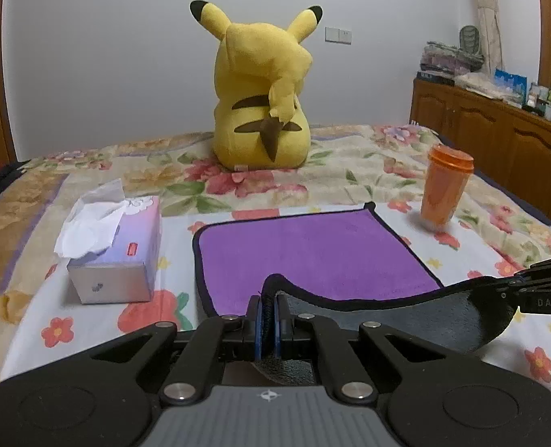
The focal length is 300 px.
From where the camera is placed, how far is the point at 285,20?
1.388 m

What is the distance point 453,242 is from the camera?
0.438 meters

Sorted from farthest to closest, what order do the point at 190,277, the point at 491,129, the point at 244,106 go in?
the point at 491,129 > the point at 244,106 > the point at 190,277

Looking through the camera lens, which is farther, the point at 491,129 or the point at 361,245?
the point at 491,129

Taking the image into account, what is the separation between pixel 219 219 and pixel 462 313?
0.357 metres

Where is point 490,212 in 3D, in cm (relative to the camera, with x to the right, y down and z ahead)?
(51.9, -3.2, 59.1)

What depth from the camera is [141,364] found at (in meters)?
0.066

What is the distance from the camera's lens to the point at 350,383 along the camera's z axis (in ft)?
0.197

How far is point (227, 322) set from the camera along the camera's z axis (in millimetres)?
99

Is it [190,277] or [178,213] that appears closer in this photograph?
[190,277]

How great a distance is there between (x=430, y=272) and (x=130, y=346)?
0.381m

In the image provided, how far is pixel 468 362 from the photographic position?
0.062 m

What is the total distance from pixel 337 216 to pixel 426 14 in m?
1.956

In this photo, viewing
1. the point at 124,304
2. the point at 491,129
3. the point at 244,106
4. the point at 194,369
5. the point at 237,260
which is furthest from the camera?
the point at 491,129

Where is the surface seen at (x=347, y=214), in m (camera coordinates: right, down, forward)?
(0.119, -0.016, 0.489)

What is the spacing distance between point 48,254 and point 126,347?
16.81 inches

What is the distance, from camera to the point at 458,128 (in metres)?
1.444

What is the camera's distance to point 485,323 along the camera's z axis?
206 millimetres

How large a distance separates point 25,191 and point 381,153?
0.974 metres

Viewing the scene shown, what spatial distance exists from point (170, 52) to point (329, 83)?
3.042ft

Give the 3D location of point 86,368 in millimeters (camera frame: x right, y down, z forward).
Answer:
(-48, 37, 59)

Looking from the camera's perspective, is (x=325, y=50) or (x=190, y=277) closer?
(x=190, y=277)

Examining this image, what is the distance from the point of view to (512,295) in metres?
0.201
